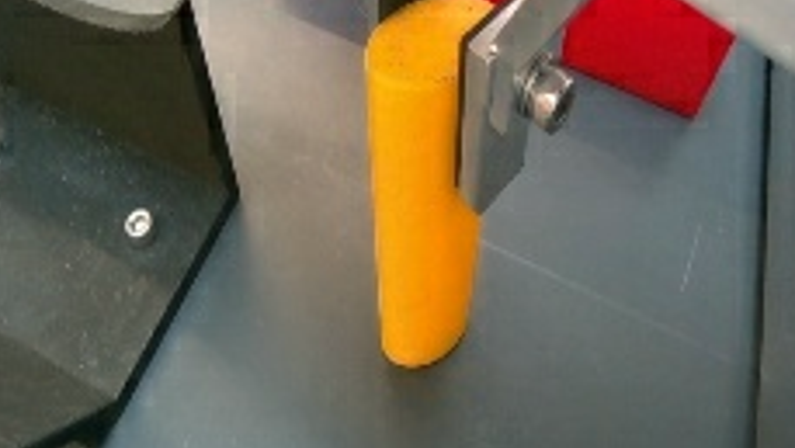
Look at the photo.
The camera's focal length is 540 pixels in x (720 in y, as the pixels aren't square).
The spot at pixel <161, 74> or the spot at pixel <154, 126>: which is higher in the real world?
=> The spot at pixel <161, 74>.
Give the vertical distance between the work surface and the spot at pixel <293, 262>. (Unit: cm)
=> Around 0.0 centimeters.
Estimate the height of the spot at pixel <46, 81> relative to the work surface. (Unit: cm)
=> Around 2.1 centimeters.
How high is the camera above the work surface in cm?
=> Around 18.5 centimeters.
